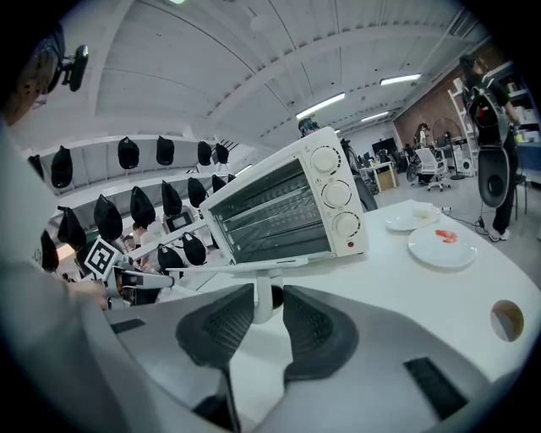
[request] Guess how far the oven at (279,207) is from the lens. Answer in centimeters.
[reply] Its depth is about 31 centimeters.
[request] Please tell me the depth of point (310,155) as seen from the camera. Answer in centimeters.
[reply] Roughly 21 centimeters.
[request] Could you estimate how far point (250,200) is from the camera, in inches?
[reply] Roughly 13 inches from the viewpoint.
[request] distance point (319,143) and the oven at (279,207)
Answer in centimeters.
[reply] Approximately 17 centimeters.
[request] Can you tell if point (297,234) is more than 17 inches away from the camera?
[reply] no
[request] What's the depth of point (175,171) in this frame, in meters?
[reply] Point (175,171) sits about 1.39 meters away.
